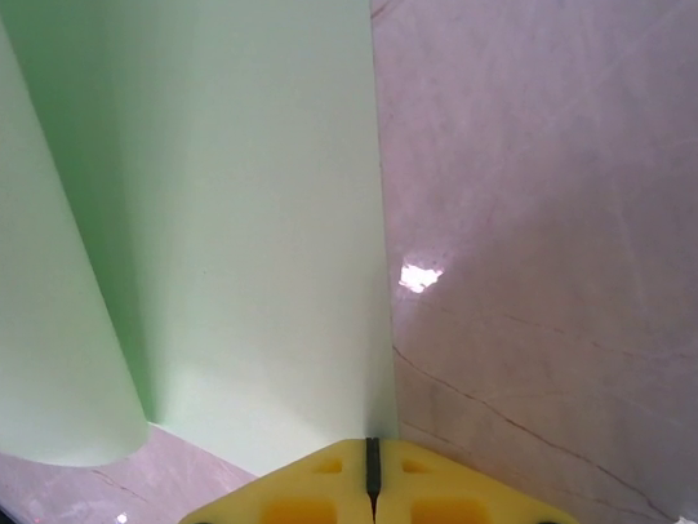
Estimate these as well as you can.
Between the spot at (124, 421) and the spot at (241, 220), the greater distance from the camera belongs to the spot at (124, 421).
Between the spot at (189, 491) and the spot at (333, 244), the one that comes first in depth is the spot at (333, 244).
Taking depth into account, the spot at (621, 203) and the spot at (189, 491) are 5.5 inches apart.
The distance separating the spot at (235, 469) and the spot at (93, 365) is roughly 1.7 inches.
